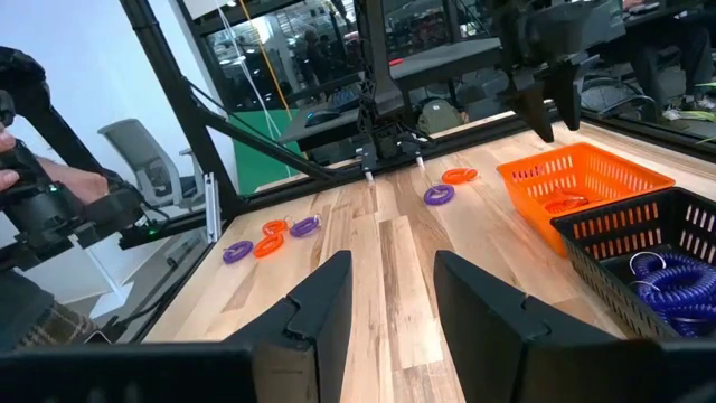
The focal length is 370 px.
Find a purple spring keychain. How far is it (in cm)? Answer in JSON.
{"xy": [439, 195], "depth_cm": 56.0}
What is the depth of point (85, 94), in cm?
251.3
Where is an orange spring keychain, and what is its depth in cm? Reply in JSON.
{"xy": [459, 175], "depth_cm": 60.8}
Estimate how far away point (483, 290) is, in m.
0.078
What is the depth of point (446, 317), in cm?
9.4
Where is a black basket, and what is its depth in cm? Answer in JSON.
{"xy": [662, 222], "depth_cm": 31.4}
